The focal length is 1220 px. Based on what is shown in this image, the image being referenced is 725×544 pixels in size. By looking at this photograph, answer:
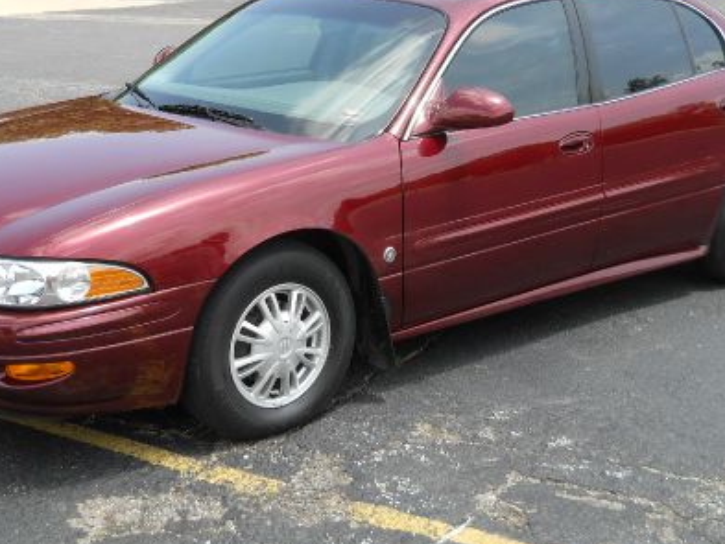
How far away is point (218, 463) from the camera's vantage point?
3991 millimetres

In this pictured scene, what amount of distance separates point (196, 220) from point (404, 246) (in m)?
0.89

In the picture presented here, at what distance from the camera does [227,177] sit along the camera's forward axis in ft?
13.1

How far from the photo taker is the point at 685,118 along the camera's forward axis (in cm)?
549

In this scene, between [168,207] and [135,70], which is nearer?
[168,207]

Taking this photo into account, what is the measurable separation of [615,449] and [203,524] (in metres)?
1.44

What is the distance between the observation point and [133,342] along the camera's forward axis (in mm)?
3707

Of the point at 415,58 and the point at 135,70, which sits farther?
the point at 135,70

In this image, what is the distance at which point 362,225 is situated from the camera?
13.9 ft

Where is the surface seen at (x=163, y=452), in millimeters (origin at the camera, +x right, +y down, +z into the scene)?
(-660, 598, 4071)

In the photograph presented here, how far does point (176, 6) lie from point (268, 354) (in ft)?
80.5

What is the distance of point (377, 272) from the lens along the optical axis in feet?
14.2

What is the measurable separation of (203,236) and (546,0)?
6.95 ft

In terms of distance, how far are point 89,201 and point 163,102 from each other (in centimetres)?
122

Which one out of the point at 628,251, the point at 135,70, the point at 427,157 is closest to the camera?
the point at 427,157

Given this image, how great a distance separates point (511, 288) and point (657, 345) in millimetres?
776

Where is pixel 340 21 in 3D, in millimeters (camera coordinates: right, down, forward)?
(-91, -1032, 4989)

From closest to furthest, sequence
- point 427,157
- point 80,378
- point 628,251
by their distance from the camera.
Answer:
point 80,378 < point 427,157 < point 628,251

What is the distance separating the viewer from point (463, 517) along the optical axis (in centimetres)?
364

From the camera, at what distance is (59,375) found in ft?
11.9

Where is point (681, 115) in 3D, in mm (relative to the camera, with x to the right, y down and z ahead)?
(1427, -702, 5469)

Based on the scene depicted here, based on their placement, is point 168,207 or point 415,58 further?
point 415,58

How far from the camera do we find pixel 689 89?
5.56 meters
